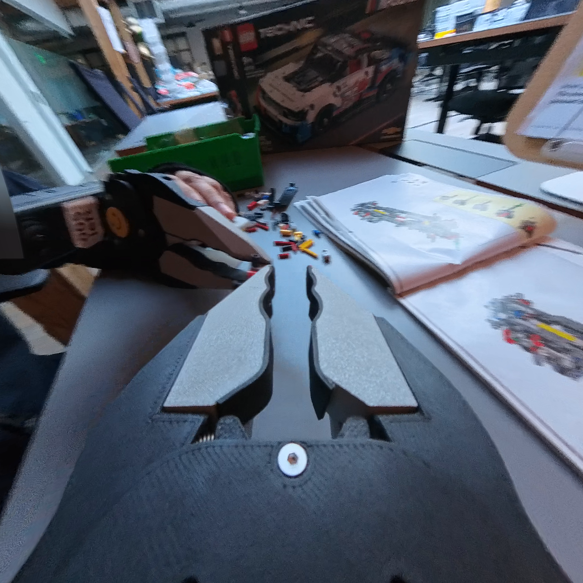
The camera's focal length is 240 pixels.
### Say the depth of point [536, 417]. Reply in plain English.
5.8 in from the camera.

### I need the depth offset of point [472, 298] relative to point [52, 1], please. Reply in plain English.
Around -161.7 in, I think.

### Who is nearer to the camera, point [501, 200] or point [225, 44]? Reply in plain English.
Point [501, 200] is nearer.

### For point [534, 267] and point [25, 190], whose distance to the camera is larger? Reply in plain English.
Point [25, 190], I'd say.

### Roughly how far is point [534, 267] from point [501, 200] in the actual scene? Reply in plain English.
Somewhere around 4.1 in.

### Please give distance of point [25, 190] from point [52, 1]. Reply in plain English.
roughly 295.3 in

